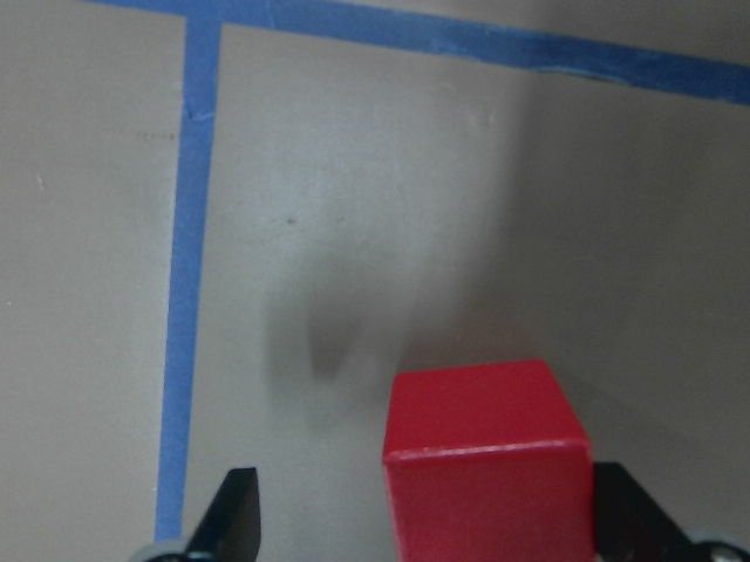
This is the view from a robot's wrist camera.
Looking at the image, does the red block sit to the right of the end effector?
Answer:
Yes.
